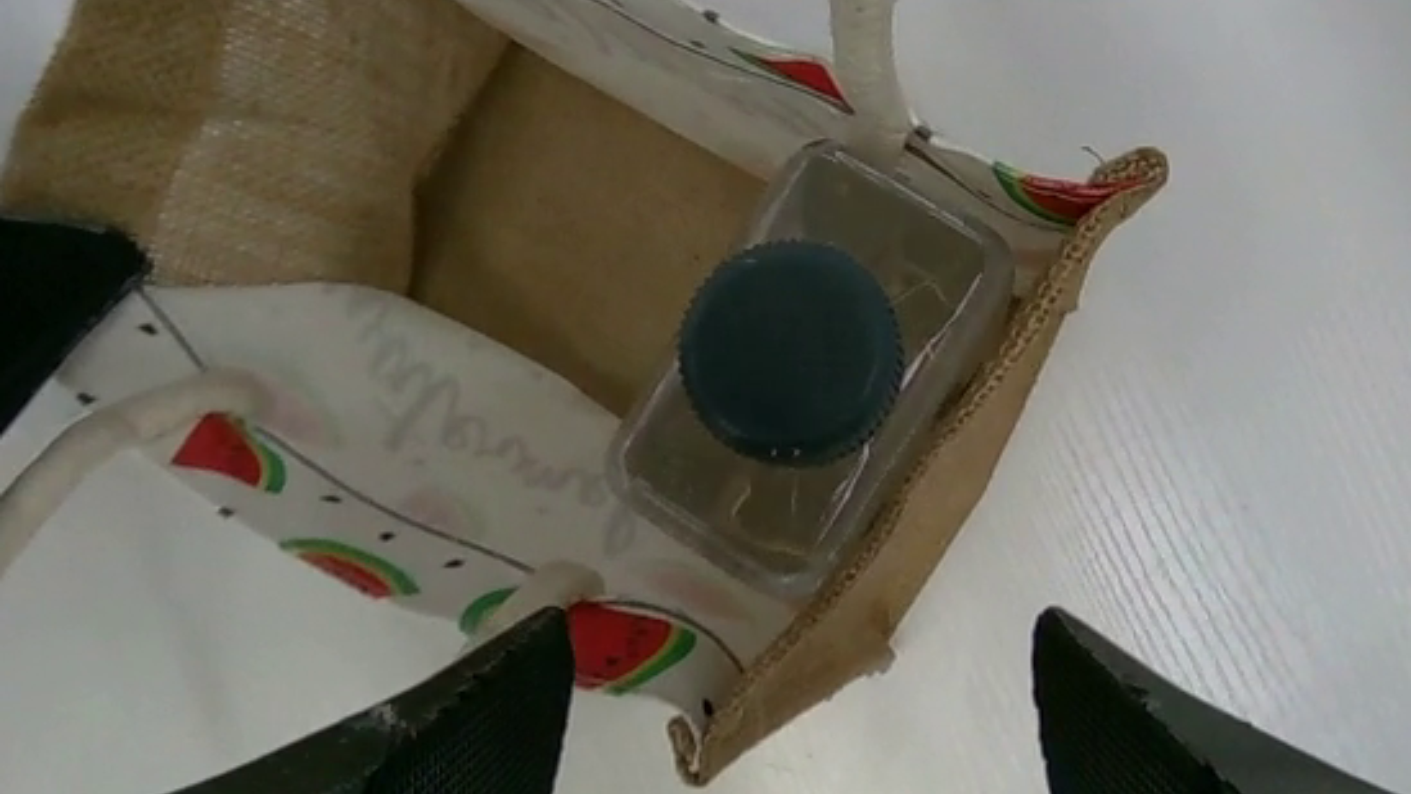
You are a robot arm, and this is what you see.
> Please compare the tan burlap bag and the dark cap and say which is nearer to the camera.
The dark cap.
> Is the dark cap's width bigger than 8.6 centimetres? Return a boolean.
False
